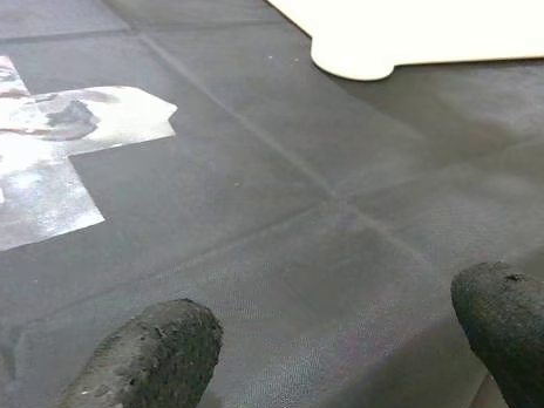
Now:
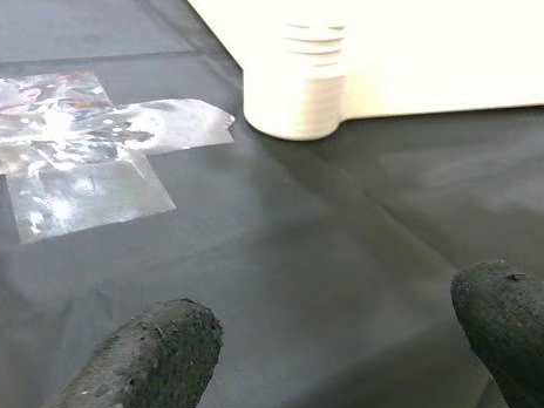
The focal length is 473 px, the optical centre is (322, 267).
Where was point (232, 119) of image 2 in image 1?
[174, 109]
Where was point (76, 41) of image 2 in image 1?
out of view
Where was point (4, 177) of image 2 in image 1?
out of view
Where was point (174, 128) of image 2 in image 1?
[106, 122]
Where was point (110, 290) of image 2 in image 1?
[16, 335]
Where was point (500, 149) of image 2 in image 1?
[473, 135]
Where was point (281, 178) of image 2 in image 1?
[231, 179]
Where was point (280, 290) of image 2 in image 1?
[230, 320]
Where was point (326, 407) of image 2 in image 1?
out of view
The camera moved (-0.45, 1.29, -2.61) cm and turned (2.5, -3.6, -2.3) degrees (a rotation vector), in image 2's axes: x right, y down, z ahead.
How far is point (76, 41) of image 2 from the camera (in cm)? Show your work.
Same point in image 1: out of view, so can't triangulate
Estimated depth ≈ 30.9 cm
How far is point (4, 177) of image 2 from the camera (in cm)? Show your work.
Same point in image 1: out of view, so can't triangulate
Estimated depth ≈ 19.3 cm
